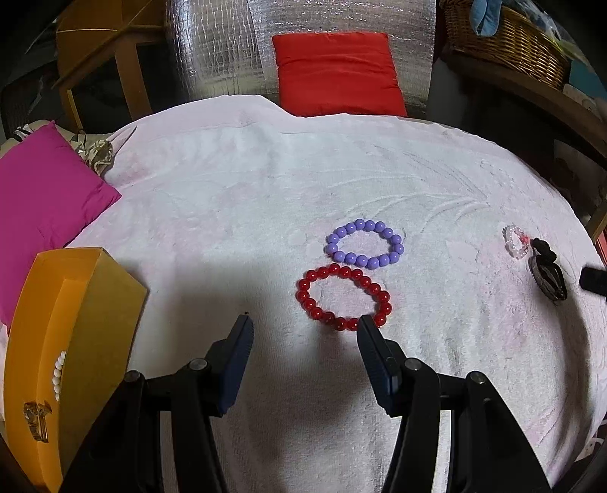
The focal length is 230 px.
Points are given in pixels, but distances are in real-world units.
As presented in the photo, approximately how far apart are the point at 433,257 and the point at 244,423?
19.2cm

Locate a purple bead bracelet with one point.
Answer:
[364,245]

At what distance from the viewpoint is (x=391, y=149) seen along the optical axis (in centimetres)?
32.0

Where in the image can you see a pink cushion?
(42, 197)

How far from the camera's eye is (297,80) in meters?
0.543

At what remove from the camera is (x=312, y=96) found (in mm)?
544

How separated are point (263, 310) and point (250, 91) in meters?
0.893

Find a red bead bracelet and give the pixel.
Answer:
[343, 296]

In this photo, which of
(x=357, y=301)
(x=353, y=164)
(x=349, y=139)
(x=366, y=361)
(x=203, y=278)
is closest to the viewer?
(x=366, y=361)

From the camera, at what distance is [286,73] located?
54.9cm

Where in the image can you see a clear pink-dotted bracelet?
(516, 241)

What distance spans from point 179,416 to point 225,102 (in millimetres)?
585

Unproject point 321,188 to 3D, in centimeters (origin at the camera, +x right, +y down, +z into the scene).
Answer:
(2.1, -8.1, 25.2)

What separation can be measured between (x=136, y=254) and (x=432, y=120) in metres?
1.108

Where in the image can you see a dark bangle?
(550,283)

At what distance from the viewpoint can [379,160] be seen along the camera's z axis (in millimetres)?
292

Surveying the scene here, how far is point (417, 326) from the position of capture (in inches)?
5.73

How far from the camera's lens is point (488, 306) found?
5.69 inches

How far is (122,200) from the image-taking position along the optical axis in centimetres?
31.6

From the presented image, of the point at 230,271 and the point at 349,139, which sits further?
the point at 349,139

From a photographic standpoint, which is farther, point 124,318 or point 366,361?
point 124,318

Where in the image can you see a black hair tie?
(544, 248)

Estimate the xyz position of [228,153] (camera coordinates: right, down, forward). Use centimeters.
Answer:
(-12.5, -18.1, 35.0)
